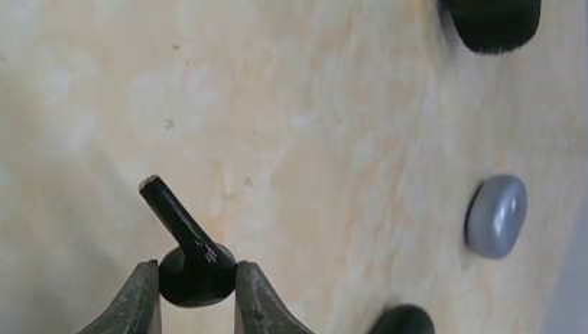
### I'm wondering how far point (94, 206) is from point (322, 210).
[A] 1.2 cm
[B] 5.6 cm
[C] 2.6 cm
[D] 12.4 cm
[D] 12.4 cm

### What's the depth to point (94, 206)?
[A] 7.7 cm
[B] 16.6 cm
[B] 16.6 cm

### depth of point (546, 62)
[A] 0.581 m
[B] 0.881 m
[A] 0.581 m

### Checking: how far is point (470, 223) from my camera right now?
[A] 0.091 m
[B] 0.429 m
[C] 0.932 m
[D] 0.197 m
[B] 0.429 m

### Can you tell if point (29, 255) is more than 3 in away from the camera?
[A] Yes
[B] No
[A] Yes

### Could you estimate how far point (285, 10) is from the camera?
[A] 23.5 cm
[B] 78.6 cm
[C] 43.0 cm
[A] 23.5 cm

